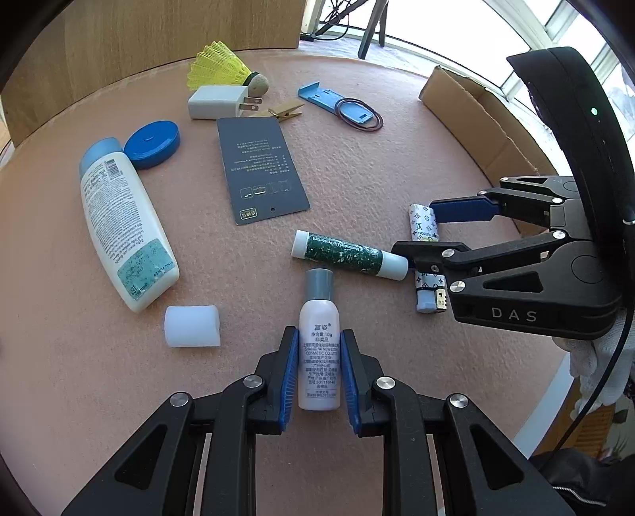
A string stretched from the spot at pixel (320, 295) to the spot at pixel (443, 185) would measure 17.0 centimeters.
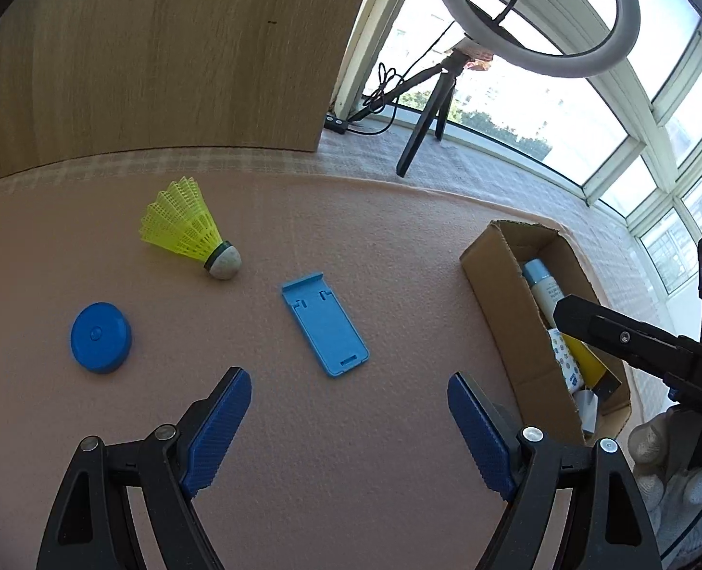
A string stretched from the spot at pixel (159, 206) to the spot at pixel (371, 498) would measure 24.7 centimeters.
